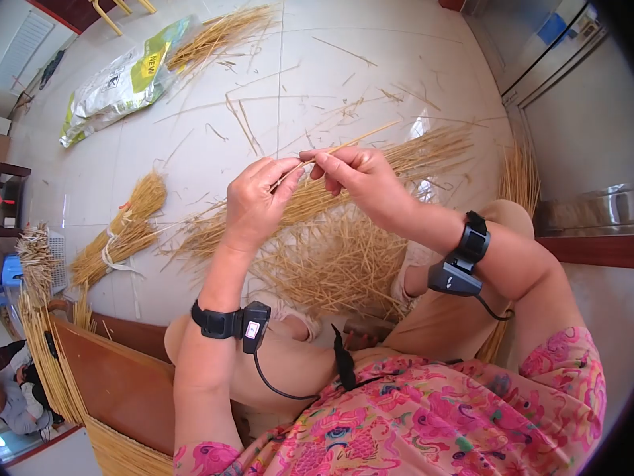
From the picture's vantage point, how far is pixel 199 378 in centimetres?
25.1

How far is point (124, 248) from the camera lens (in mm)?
705

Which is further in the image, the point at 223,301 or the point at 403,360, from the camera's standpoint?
the point at 403,360

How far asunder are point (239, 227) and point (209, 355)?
0.169 metres

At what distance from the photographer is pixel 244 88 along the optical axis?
74.7 cm

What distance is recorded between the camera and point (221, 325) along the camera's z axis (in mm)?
274

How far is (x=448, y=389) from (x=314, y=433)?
16.1 centimetres

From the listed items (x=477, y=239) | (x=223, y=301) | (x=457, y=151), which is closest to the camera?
(x=477, y=239)

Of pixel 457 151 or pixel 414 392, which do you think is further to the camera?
pixel 457 151

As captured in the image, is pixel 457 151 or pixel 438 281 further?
pixel 457 151

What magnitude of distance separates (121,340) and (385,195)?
3.667 ft

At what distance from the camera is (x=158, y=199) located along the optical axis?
0.730 m

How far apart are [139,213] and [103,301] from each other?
53.1cm

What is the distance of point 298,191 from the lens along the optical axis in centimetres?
68.6

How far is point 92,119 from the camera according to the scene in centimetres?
73.8

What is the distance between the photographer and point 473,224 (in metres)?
0.236

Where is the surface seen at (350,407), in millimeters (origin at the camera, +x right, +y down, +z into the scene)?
(48, 212, 254)

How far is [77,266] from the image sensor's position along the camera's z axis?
30.38 inches

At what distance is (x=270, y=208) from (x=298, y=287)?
0.461 metres

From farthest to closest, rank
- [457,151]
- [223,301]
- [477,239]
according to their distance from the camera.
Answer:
[457,151] → [223,301] → [477,239]

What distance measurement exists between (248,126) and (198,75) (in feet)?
1.269

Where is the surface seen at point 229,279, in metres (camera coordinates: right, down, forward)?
(-0.104, 0.051, 0.280)

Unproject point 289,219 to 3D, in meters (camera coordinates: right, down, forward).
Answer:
(-0.079, -0.053, 0.714)
